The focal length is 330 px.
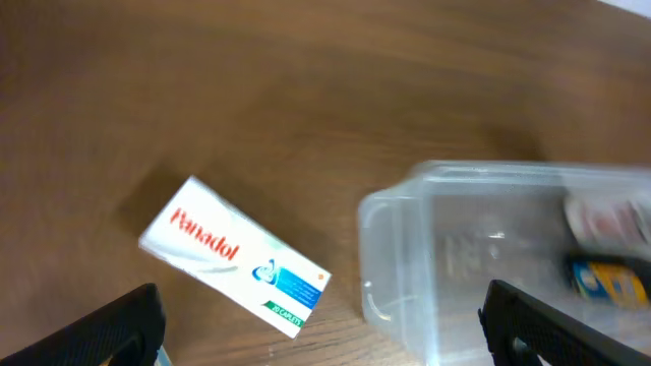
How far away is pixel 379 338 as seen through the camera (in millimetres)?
275

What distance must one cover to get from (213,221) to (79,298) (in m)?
0.098

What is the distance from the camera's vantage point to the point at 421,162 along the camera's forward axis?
32.1 centimetres

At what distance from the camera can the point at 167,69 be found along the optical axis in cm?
26.0

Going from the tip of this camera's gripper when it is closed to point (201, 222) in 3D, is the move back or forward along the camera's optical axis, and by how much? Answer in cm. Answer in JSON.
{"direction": "forward", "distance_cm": 12.5}

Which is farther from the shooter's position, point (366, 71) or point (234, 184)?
point (366, 71)

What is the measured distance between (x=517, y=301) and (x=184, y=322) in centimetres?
22.1

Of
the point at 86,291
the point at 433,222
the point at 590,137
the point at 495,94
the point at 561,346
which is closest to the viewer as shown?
the point at 561,346

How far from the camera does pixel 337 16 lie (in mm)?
322

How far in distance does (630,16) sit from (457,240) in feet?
1.604

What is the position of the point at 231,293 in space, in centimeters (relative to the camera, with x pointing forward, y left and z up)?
(21.9, 6.4, -7.3)

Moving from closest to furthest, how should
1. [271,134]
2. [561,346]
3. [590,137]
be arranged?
[561,346], [271,134], [590,137]

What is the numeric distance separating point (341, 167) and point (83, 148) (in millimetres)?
194

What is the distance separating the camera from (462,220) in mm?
324

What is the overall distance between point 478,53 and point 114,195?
387 millimetres

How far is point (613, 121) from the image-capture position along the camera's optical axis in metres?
0.435

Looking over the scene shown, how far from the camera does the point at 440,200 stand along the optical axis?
0.320m

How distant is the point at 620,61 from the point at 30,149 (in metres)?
0.682

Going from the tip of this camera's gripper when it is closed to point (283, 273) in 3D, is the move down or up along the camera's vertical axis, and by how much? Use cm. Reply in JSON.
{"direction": "down", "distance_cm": 3.0}

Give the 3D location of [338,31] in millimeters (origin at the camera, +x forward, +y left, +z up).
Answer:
(319, -10, 148)

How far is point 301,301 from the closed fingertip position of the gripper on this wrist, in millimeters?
149

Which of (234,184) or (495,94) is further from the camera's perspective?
(495,94)

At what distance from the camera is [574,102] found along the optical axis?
415 mm

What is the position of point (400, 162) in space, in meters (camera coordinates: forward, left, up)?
(0.313, -0.069, 0.020)

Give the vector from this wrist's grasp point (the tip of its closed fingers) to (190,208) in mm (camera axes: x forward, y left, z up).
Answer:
(124, 90, 17)

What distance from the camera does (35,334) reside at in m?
0.203

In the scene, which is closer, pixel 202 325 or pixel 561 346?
pixel 561 346
